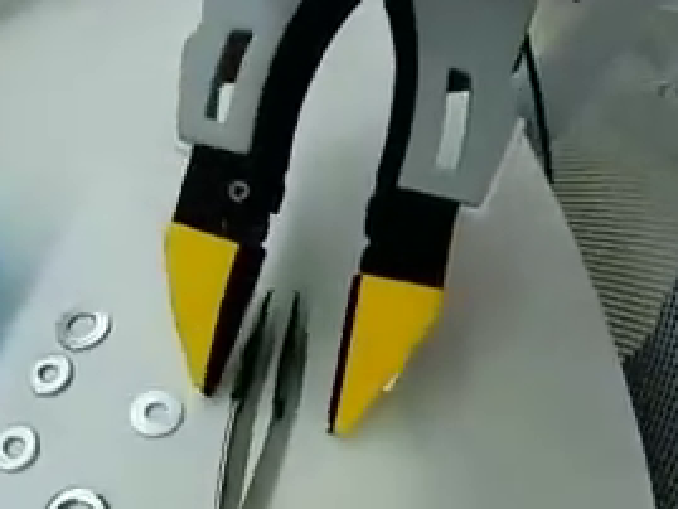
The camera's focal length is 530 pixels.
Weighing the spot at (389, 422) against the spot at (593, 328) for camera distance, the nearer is the spot at (389, 422).
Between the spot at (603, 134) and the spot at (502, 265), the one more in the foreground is the spot at (502, 265).
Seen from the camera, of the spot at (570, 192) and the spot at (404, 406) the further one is the spot at (570, 192).
